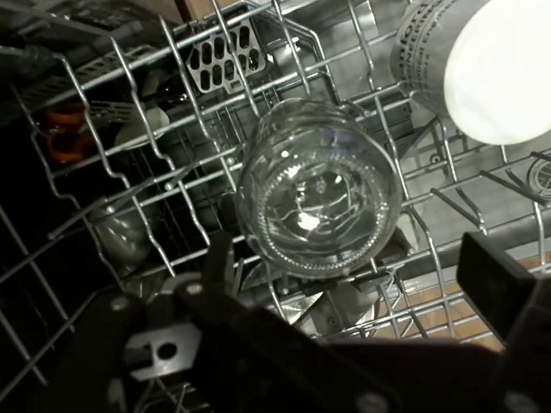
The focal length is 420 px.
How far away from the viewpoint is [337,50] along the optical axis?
70.2 cm

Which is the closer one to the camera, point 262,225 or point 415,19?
point 262,225

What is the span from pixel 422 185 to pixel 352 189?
210 millimetres

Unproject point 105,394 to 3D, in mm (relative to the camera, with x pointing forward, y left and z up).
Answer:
(78, 32, -35)

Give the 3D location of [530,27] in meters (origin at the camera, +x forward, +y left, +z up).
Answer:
(0.208, -0.124, 0.087)

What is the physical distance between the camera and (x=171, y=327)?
0.110 metres

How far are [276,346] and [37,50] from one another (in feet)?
0.902

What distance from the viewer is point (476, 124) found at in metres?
0.228

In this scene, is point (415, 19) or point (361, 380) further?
point (415, 19)

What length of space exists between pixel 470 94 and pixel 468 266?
0.108m

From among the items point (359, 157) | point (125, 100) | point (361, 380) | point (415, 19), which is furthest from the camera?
point (125, 100)

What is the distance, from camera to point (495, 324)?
0.137 metres

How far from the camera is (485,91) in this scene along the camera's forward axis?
220 millimetres

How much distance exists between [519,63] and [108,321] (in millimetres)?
223

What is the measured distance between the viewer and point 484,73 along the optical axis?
216 millimetres

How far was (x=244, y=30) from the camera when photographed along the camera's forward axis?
496mm

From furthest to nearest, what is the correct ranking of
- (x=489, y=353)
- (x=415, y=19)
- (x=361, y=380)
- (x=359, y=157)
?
(x=415, y=19)
(x=359, y=157)
(x=489, y=353)
(x=361, y=380)

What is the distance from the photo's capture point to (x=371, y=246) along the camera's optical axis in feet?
0.612

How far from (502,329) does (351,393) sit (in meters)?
0.085

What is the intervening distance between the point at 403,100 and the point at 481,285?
0.703ft

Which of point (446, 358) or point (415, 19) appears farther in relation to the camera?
point (415, 19)

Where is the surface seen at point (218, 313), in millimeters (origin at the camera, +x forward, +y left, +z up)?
(103, 14, -26)

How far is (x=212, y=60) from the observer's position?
496 millimetres
